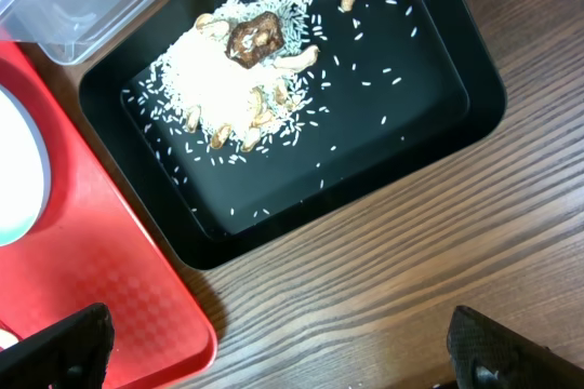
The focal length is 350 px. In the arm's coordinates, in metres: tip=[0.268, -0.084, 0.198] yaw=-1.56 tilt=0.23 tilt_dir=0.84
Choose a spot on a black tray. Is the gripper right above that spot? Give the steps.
Black tray: at (442, 107)
Going straight down, the gripper lands at: (324, 170)
Error right in the picture ≈ 0.085 m
Error up in the picture ≈ 0.052 m
Picture right, in the arm's axes = (cos(yaw), sin(yaw)) = (cos(-1.56), sin(-1.56)) = (0.011, -1.000)
Picture up, in the arm's axes = (-sin(yaw), cos(yaw)) = (1.000, 0.011)
Move = error right · picture right + error up · picture up = 0.085 · (0.011, -1.000) + 0.052 · (1.000, 0.011) = (0.053, -0.084) m
New position = tip + move = (0.268, -0.084) + (0.053, -0.084) = (0.321, -0.168) m
Distance to move = √(0.053² + (-0.084)²) = 0.099 m
Lined up (within 0.02 m)? 0.099 ≥ 0.02, so no
